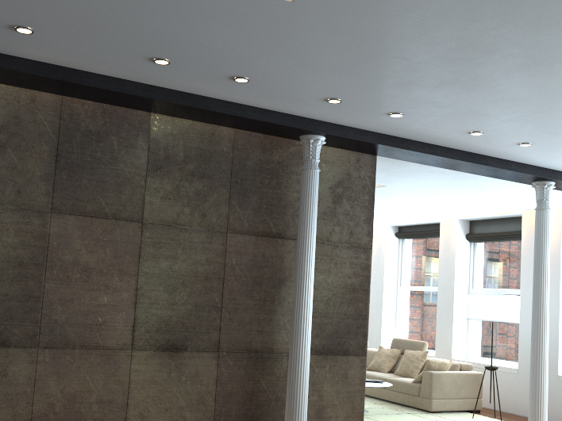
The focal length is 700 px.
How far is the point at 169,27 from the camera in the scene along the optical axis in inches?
160

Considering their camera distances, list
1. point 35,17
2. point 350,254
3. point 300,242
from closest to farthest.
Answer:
1. point 35,17
2. point 300,242
3. point 350,254

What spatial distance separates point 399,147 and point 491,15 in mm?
2764

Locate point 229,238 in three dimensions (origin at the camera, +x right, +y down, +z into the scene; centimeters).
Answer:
(-43, 24, 595)

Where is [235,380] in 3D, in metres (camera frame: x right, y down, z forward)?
(-0.38, 1.43, 5.88)

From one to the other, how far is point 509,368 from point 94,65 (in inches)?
322

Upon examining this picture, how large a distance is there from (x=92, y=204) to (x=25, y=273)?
72cm

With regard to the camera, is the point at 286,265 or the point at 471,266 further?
the point at 471,266

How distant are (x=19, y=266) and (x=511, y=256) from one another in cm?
839

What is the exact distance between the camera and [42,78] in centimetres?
486

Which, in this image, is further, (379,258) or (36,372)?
(379,258)

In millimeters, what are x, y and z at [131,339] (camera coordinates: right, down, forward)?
(-1170, 1012, 5445)

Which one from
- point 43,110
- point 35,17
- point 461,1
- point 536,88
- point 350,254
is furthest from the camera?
point 350,254

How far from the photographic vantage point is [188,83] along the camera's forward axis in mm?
5146

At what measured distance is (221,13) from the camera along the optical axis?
12.6 ft

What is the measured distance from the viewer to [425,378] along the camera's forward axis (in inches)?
395

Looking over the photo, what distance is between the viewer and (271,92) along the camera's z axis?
17.2 feet

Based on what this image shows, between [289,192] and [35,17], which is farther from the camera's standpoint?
[289,192]

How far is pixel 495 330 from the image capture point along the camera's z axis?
37.3 ft

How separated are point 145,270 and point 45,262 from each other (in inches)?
30.8

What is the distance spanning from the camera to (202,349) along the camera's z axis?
18.8 ft

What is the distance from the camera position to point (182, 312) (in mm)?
5681

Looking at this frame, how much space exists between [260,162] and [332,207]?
84 centimetres
